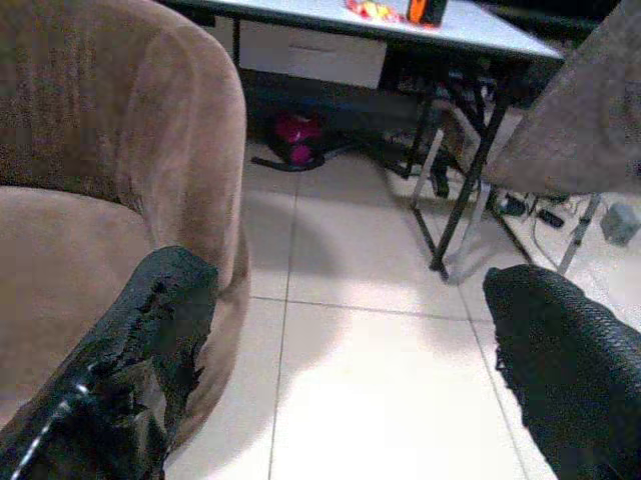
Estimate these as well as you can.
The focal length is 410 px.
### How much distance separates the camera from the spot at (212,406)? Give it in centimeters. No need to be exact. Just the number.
78

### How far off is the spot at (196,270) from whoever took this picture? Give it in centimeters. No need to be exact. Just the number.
9

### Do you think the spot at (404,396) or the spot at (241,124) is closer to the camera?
spot at (241,124)

